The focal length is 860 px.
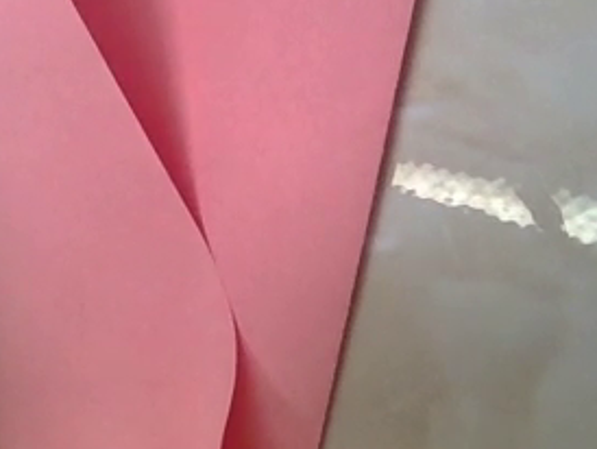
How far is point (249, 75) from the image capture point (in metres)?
0.093

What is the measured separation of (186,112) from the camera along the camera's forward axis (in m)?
0.098

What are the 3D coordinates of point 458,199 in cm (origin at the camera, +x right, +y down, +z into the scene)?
(1.4, -0.2, 7.9)

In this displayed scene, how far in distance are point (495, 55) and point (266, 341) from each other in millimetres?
37

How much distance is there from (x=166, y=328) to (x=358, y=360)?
0.023m

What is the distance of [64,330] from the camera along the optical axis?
3.91 inches

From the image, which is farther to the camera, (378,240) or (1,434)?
(1,434)

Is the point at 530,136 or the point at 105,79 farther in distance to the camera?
the point at 105,79

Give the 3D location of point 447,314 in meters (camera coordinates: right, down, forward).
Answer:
(0.013, 0.008, 0.080)

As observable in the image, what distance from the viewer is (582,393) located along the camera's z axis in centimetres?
7.3

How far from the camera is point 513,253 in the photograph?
7.6 cm

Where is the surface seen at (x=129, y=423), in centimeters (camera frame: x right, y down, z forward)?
(-1.9, 2.3, 9.7)

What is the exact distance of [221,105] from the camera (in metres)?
0.096

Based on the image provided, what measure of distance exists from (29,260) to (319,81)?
0.041 m

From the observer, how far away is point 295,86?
0.090 metres

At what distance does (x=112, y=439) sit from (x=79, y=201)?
2.8cm

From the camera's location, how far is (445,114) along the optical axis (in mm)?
80

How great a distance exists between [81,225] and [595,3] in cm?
5.8

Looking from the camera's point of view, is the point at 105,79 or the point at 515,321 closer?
the point at 515,321

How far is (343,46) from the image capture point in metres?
0.087
